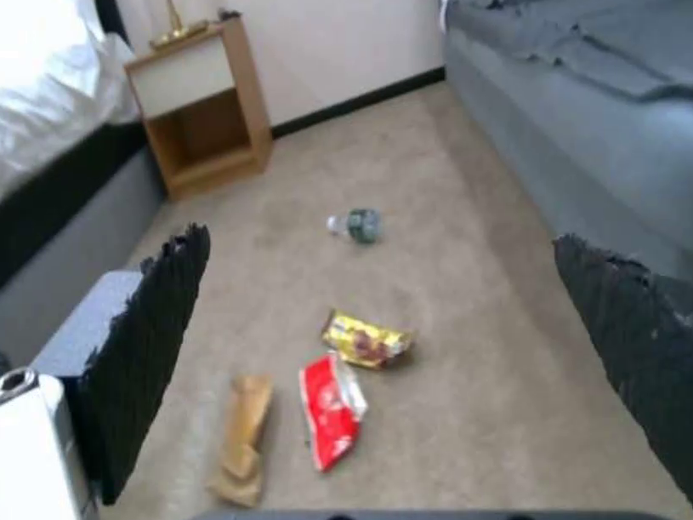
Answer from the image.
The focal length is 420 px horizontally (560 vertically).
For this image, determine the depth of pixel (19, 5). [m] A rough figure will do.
1.49
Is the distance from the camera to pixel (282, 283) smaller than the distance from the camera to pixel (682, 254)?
No.
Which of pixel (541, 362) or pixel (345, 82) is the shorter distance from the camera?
pixel (541, 362)
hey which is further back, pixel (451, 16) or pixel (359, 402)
pixel (451, 16)
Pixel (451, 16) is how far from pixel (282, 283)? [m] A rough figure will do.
0.90
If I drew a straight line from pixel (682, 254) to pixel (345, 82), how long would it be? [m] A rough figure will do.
1.62
